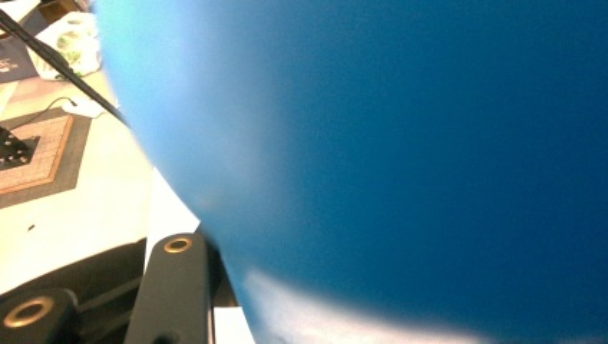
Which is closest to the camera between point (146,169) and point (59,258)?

Point (59,258)

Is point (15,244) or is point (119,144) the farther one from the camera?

Point (119,144)

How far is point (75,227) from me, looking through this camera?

~46.4 in

